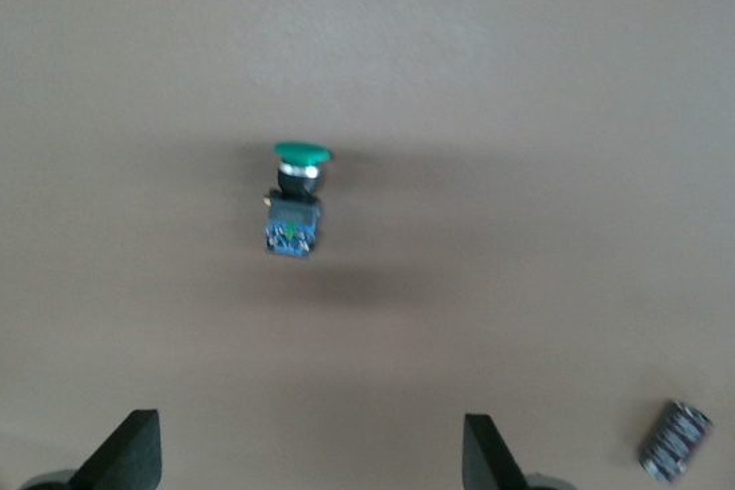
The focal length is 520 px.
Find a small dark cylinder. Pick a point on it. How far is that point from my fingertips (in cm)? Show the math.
Where the fingertips would meet: pixel (316, 426), depth ≈ 16.4 cm
Small dark cylinder: pixel (672, 438), depth ≈ 41.7 cm
Forward = object depth − fingertip depth = 41.7 − 16.4 = 25.3 cm
Right of the fingertips ≈ 27.3 cm
Down from the fingertips ≈ 10.3 cm
Total distance = √(forward² + right² + down²) = √(25.3² + 27.3² + 10.3²) = 38.6 cm
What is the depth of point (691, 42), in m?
0.355
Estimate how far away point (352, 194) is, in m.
0.389
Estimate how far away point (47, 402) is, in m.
0.442
